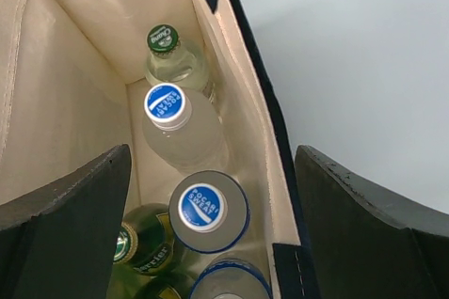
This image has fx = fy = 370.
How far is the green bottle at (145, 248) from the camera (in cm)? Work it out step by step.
Physical size ≈ 5.8 cm
Opposite edges: (131, 211), (156, 274)
Apparent size = √((156 - 131)² + (274 - 211)²) = 68 px
Distance = focal length × physical size / apparent size = 370 × 5.8 / 68 = 31.6 cm
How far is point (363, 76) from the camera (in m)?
0.462
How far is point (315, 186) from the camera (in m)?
0.122
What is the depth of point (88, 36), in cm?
36.2
